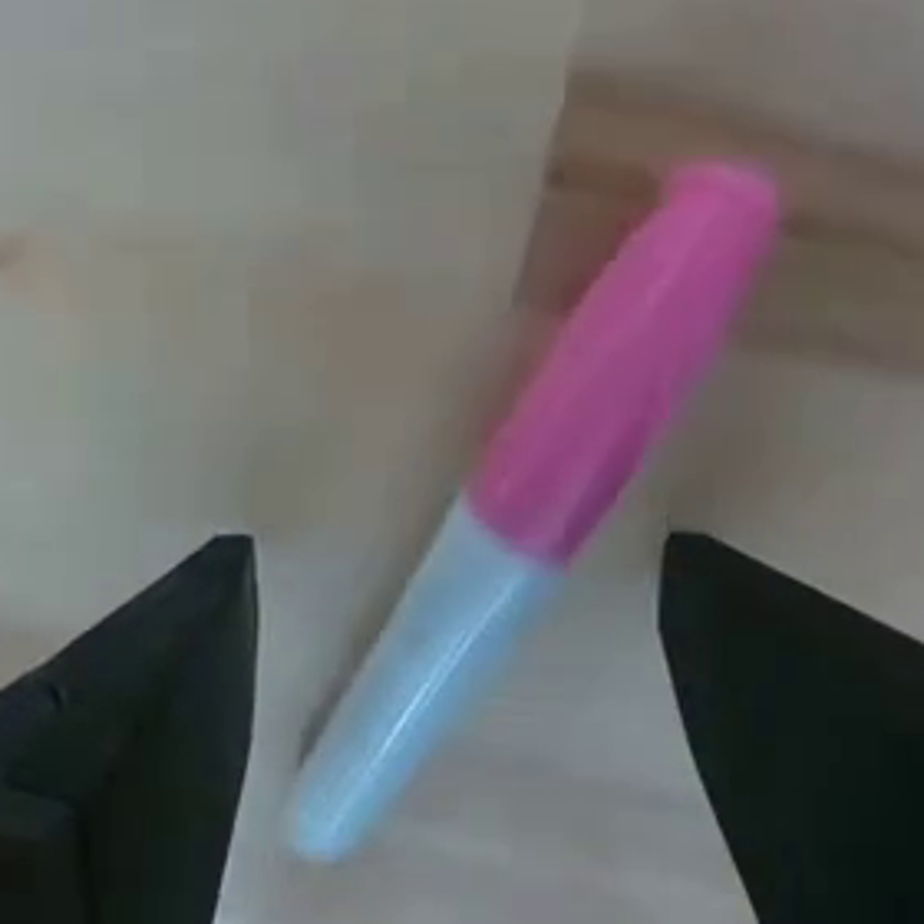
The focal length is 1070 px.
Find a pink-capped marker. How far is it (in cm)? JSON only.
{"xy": [641, 334], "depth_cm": 9.0}
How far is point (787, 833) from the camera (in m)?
0.081
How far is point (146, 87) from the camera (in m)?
0.098
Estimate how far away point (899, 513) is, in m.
0.106
